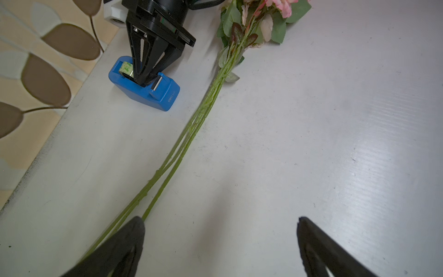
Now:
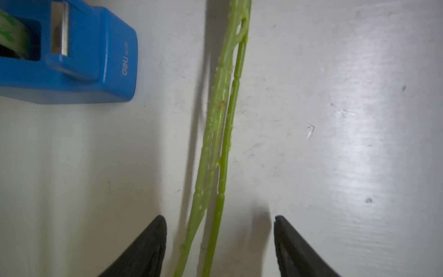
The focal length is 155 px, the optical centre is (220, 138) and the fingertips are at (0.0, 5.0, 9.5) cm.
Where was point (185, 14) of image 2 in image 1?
[199, 89]
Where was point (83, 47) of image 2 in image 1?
[159, 89]
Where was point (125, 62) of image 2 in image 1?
[170, 97]
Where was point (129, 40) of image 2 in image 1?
[176, 91]
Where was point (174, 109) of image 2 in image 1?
[180, 121]
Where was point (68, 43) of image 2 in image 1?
[156, 87]
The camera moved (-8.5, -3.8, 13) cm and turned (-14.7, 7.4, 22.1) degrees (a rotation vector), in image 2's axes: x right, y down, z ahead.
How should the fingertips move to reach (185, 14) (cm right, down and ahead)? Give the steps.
Match in image 1: (199, 89)
Lens distortion: small
Corrected for the turn = (199, 89) rotated by (14.7, -7.4, -22.1) degrees = (147, 57)
Disparity in y = 57 - 14 = 43 px
Pixels from centre = 57 - 138 = -81 px
Depth = (focal length · move down - pixels from centre · move ahead) / disparity = (155 · (-3.8) - (-81) · 13) / 43 = (-589 - (-1053)) / 43 = 464 / 43 = 10.8 cm
Right of the camera ≈ -2.4 cm
Down from the camera ≈ -8.1 cm
Offset = (right, down, depth) - fingertips = (-2.4, -8.1, 10.8) - (0.0, 5.0, 9.5) = (-2.4, -13.1, 1.3) cm
Would the fingertips close on that exact spot? no
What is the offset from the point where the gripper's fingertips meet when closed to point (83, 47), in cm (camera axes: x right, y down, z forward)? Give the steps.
Match in image 1: (159, 89)
Lens distortion: small, but non-square pixels can throw off triangulation
Depth by eye ≈ 8.5 cm
Right of the camera ≈ -7.6 cm
Down from the camera ≈ -4.7 cm
Offset = (right, down, depth) - fingertips = (-7.6, -4.7, 8.5) - (0.0, 5.0, 9.5) = (-7.6, -9.7, -1.0) cm
Would the fingertips close on that exact spot? no
